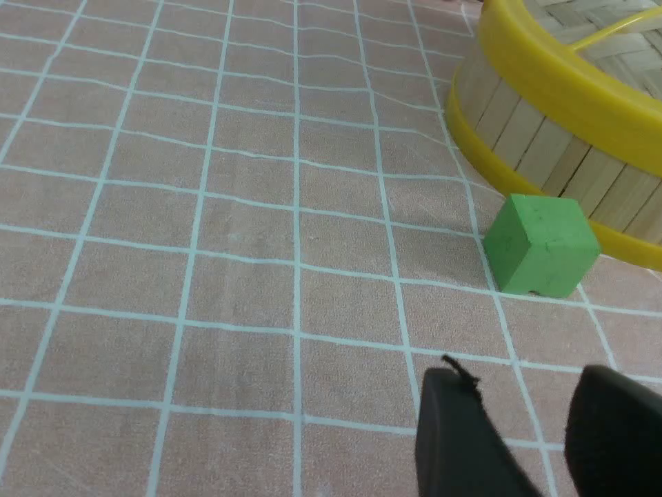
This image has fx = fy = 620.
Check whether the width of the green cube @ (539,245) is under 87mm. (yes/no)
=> yes
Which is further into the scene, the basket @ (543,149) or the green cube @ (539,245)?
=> the basket
